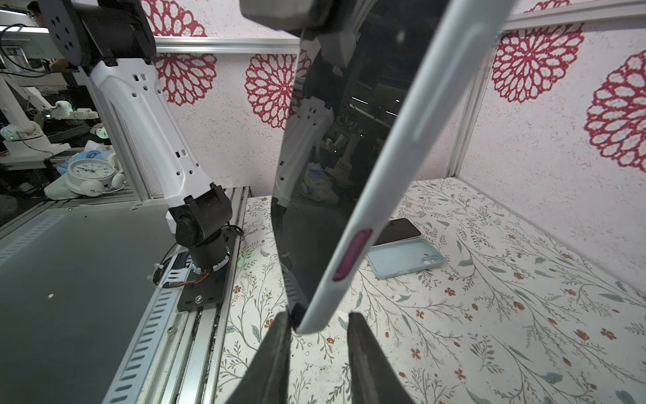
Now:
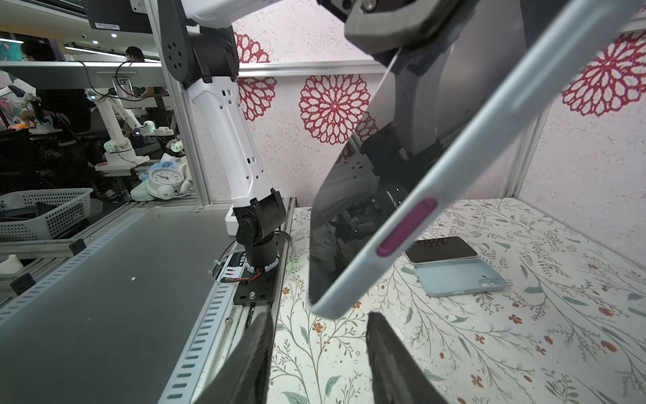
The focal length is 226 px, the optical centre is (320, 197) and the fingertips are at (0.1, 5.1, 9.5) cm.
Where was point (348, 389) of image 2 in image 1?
[299, 382]
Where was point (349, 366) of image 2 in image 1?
[301, 358]
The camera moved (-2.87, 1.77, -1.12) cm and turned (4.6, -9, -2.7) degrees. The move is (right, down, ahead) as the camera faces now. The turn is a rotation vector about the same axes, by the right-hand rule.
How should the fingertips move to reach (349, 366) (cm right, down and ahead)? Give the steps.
In image 1: (301, 358)
Lens distortion: small
Without the rotation = (301, 358) rotated by (-4.6, 9, 2.7) degrees = (328, 386)
Shift in x = 328 - 349 = -21 px
Pixels from centre = 328 - 320 = 8 px
Depth = (focal length · move right - pixels from centre · move ahead) / shift = (226 · (-2.87) - 8 · (-1.12)) / (-21) = (-648.62 - (-8.96)) / (-21) = -639.66 / (-21) = 30.5 cm
Right of the camera ≈ 3.9 cm
Down from the camera ≈ 21.2 cm
From the fingertips = (right, down, depth) - fingertips = (3.9, 21.2, 30.5) - (0.1, 5.1, 9.5) = (3.8, 16.1, 21.0) cm
Is that point where the fingertips would close? no
